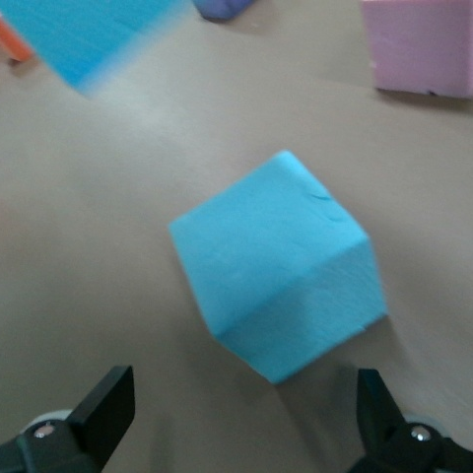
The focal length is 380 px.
sideways move to the block seen at (279, 263): right 1.2 centimeters
Image-frame vertical shift to point the gripper at the block seen at (279, 263): up
